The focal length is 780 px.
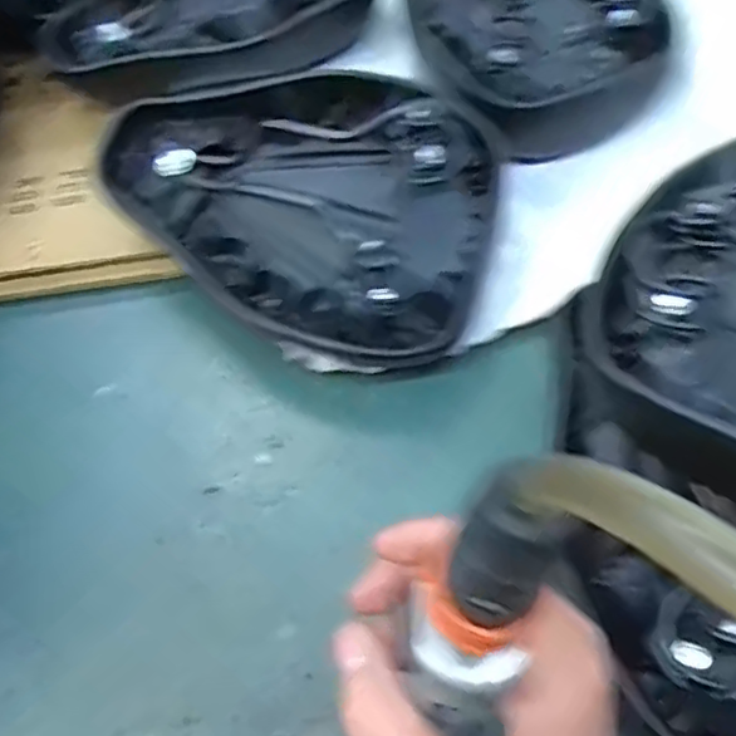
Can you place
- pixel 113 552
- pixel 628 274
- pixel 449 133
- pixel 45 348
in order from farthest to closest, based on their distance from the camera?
pixel 45 348, pixel 113 552, pixel 449 133, pixel 628 274

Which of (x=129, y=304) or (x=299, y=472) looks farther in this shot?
(x=129, y=304)

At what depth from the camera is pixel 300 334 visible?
0.52 m

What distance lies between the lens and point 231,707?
0.45 meters

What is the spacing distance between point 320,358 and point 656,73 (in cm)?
32.2

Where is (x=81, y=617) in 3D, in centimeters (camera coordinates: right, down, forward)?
(-17.1, 14.8, 48.9)

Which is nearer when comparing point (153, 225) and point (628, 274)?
point (628, 274)

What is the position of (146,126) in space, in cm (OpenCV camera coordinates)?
(-15.0, -16.5, 52.8)

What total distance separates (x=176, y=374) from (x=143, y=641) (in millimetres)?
173

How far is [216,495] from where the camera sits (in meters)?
0.52

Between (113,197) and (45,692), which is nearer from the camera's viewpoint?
(45,692)

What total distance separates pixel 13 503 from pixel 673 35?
1.840ft

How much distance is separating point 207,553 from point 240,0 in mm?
442

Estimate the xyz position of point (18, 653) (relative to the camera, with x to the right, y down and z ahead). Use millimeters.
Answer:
(-204, 166, 483)

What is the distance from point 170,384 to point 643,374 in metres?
0.33

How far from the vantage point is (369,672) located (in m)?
0.27

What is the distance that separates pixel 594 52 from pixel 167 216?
1.120 ft

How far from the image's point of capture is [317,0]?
0.61 meters

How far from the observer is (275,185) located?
1.761 ft

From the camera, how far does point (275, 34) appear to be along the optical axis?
0.60 m

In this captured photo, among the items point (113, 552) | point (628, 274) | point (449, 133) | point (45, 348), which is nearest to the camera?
point (628, 274)

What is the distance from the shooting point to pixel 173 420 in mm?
538

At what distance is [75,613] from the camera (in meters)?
0.49
